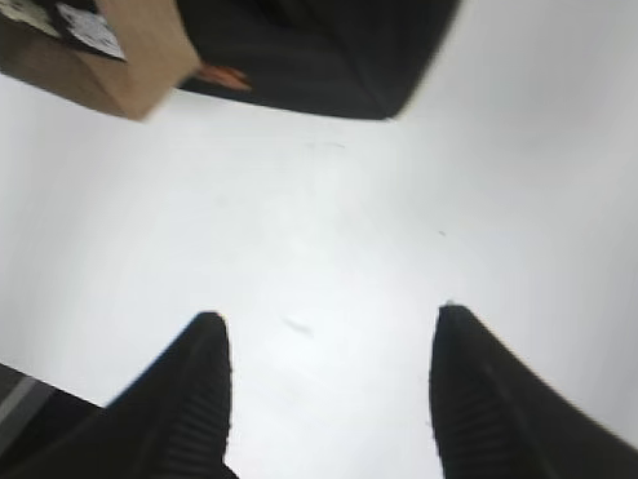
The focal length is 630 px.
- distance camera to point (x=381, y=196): 12.6 inches
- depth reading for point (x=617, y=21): 11.0 inches
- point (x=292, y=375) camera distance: 13.7 inches
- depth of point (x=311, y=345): 13.5 inches
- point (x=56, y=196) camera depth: 14.5 inches
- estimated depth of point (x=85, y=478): 2.8 inches
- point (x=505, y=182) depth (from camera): 11.9 inches
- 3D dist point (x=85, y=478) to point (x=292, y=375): 11.1 inches
